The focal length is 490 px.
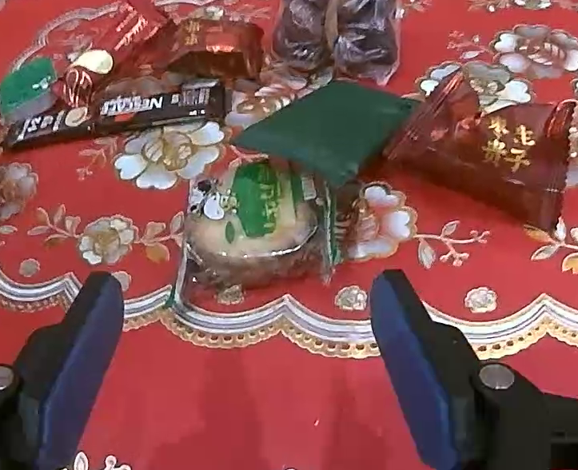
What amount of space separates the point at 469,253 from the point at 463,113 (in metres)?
0.06

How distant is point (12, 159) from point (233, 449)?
0.721 feet

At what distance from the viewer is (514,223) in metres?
0.19

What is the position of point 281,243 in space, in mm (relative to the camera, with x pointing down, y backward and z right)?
(3, -182, -3)

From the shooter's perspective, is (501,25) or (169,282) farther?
(501,25)

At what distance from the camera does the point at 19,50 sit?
14.01 inches

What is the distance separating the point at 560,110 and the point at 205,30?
0.20m

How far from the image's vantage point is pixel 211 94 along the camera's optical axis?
0.26m

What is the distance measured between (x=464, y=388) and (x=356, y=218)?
13.2 cm

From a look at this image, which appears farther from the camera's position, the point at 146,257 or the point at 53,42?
the point at 53,42

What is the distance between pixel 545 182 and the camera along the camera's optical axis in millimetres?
176

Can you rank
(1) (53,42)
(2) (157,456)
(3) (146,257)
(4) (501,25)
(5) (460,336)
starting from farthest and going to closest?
1. (1) (53,42)
2. (4) (501,25)
3. (3) (146,257)
4. (2) (157,456)
5. (5) (460,336)

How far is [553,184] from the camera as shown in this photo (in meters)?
0.18

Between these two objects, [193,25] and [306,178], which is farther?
[193,25]

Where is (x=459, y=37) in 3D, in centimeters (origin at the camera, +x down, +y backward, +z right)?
(-11.5, -26.7, 10.5)

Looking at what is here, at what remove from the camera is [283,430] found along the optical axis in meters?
0.16

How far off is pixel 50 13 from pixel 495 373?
0.46m

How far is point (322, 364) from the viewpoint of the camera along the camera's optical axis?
0.567ft

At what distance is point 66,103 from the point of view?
276mm

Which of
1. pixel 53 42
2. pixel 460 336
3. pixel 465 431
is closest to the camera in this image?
pixel 465 431

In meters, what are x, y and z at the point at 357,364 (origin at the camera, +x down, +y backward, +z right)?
(0.047, -0.170, 0.025)

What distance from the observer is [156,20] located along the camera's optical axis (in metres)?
0.28

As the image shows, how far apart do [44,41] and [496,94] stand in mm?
350
